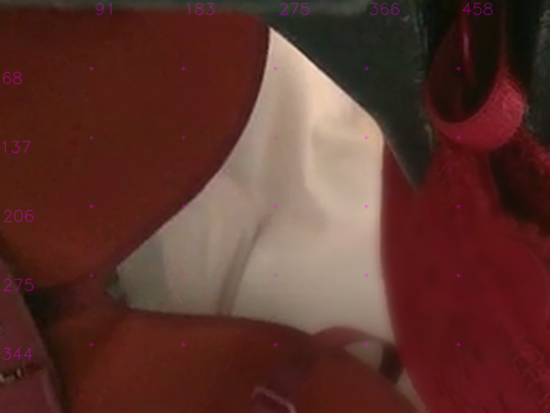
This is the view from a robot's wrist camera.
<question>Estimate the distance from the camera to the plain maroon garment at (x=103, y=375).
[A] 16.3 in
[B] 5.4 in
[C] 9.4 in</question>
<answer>[C] 9.4 in</answer>
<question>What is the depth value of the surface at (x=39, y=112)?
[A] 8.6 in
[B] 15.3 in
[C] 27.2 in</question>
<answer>[A] 8.6 in</answer>
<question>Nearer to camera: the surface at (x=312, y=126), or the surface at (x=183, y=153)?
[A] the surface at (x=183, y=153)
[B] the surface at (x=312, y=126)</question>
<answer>[A] the surface at (x=183, y=153)</answer>
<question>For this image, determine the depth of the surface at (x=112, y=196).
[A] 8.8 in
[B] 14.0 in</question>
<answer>[A] 8.8 in</answer>
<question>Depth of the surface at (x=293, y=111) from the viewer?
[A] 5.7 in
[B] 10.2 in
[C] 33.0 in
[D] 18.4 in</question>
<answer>[B] 10.2 in</answer>
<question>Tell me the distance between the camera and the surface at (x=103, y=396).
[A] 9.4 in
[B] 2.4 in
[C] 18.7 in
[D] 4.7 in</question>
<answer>[A] 9.4 in</answer>
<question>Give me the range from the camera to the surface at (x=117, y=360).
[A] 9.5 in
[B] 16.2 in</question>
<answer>[A] 9.5 in</answer>
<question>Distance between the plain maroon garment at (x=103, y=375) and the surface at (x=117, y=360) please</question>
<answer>0.2 in</answer>
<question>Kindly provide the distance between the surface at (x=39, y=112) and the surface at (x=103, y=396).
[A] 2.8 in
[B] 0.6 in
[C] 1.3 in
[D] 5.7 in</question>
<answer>[A] 2.8 in</answer>
